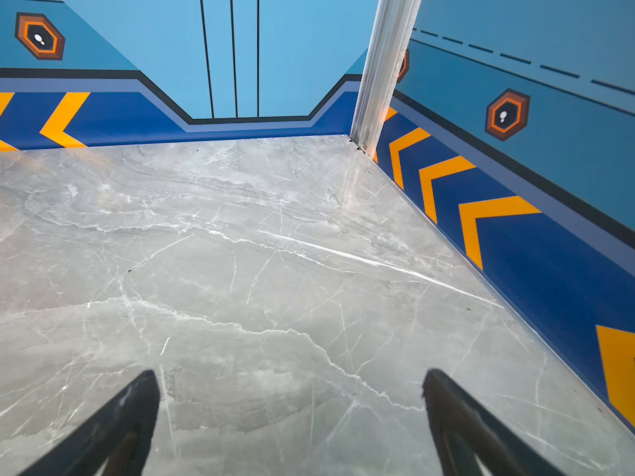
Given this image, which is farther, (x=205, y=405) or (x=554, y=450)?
(x=554, y=450)

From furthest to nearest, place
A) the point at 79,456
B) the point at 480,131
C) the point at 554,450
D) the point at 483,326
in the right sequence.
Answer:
the point at 480,131 > the point at 483,326 > the point at 554,450 > the point at 79,456

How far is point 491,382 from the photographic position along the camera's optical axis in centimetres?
20.5

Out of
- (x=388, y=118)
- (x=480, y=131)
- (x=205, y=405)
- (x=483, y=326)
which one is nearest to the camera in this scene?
(x=205, y=405)

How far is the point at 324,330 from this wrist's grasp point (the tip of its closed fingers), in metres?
0.116

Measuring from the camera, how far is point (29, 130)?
0.326 metres

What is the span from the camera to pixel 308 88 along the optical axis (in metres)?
0.438

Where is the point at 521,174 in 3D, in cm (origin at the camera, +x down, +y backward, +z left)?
(-6.2, -29.8, -20.9)

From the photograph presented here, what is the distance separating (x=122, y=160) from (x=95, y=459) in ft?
1.177

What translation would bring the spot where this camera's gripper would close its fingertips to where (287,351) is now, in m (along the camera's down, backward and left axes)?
(0.028, -0.097, 0.012)

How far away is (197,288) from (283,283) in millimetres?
72

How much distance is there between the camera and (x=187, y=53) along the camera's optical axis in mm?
345

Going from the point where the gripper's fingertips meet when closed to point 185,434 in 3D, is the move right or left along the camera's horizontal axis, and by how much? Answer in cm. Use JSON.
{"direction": "left", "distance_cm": 6.5}

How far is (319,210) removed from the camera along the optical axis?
311 mm

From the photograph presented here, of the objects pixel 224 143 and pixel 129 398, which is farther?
pixel 224 143

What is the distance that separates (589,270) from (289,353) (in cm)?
27.2

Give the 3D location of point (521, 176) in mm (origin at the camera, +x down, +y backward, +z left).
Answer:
(-60, -298, -209)

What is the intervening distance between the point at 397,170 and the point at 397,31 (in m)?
0.193

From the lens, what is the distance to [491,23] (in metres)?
0.302

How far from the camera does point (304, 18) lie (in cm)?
37.4

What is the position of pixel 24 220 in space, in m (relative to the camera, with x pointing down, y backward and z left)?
(-0.016, -0.230, 0.283)

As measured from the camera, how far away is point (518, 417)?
192 millimetres

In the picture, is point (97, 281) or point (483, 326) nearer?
point (97, 281)

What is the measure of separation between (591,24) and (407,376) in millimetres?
302

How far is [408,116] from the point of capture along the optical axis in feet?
1.403

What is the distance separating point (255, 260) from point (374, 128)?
361 millimetres

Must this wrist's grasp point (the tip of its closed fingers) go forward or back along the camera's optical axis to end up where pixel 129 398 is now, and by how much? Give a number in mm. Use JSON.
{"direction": "back", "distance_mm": 20}
